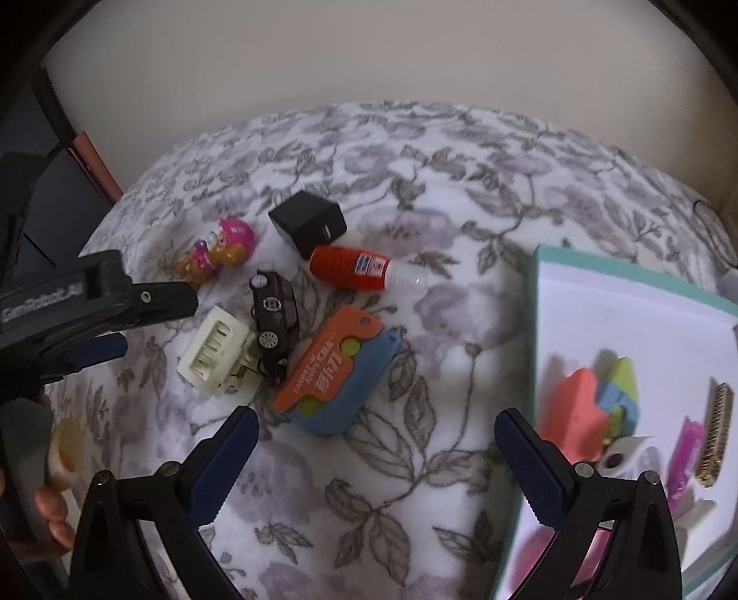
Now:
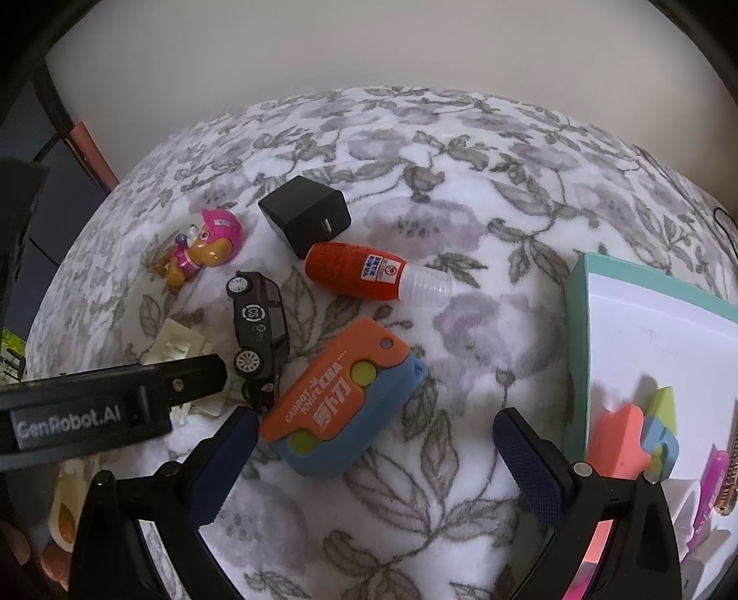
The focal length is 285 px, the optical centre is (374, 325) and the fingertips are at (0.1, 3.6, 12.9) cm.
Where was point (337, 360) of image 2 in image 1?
[329, 339]
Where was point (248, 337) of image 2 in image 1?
[268, 322]
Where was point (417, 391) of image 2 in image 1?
[400, 360]
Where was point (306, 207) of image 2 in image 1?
[310, 217]
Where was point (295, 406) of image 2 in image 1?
[300, 379]
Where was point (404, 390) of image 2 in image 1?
[383, 358]
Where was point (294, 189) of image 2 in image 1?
[299, 202]
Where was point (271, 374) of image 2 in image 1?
[286, 352]
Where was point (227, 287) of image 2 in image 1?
[250, 283]
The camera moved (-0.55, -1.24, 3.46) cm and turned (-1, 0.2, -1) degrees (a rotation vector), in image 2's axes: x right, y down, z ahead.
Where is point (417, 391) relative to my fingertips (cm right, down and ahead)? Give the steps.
In image 1: (400, 360)
Lens distortion: small
Without the rotation = (400, 360) rotated by (1, -0.2, 1) degrees = (398, 355)
Disparity in y = 355 - 391 = -36 px
Pixels from centre = 355 - 325 = 30 px
Depth = (focal length · move down - pixels from centre · move ahead) / disparity = (285 · (-1.24) - 30 · 3.46) / (-36) = (-353.4 - 103.8) / (-36) = -457.2 / (-36) = 12.7 cm
Right of the camera = (x - centre x) · depth / focal length = (417 - 374) · 12.7 / 285 = 1.9 cm
Down from the camera = (y - centre y) · depth / focal length = (391 - 325) · 12.7 / 285 = 2.9 cm
Offset = (right, down, depth) - fingertips = (1.9, 2.9, 12.7) - (0.1, 3.6, 12.9) = (1.8, -0.7, -0.2) cm
Would closing now pinch that exact spot? yes
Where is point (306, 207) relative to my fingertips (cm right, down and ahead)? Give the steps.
In image 1: (310, 217)
Lens distortion: small
Without the rotation = (310, 217) rotated by (1, -0.2, 1) degrees = (310, 210)
Disparity in x = 310 - 306 = 4 px, too small to triangulate
Estimated depth ≈ 15.0 cm
Right of the camera ≈ -3.9 cm
Down from the camera ≈ -6.7 cm
Offset = (right, down, depth) - fingertips = (-3.9, -6.7, 15.0) - (0.1, 3.6, 12.9) = (-4.0, -10.3, 2.1) cm
Would closing now pinch that exact spot? no
